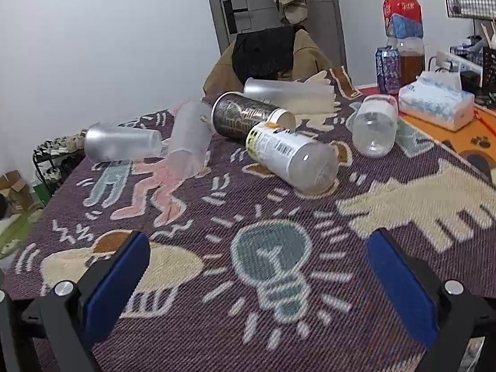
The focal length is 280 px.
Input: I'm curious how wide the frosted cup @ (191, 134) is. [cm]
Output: 6.7cm
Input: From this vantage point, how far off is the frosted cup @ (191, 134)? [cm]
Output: 43.7cm
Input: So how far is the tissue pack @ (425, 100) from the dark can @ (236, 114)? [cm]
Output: 35.2cm
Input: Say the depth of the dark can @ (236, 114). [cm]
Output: 46.7cm
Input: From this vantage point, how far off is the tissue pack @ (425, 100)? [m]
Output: 0.437m
